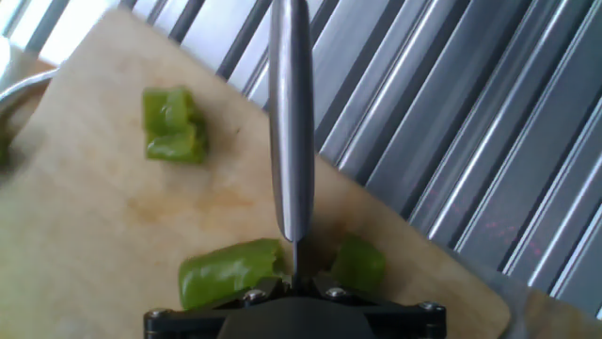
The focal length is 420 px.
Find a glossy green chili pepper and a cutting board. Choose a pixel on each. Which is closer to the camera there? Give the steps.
Glossy green chili pepper: pixel (227, 271), depth ~ 23.1 cm
Cutting board: pixel (109, 215), depth ~ 27.6 cm
Depths: 23.1 < 27.6
Closer to the camera: glossy green chili pepper
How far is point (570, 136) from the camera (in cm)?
30.0
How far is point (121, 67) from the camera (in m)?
0.275
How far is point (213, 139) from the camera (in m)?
0.276
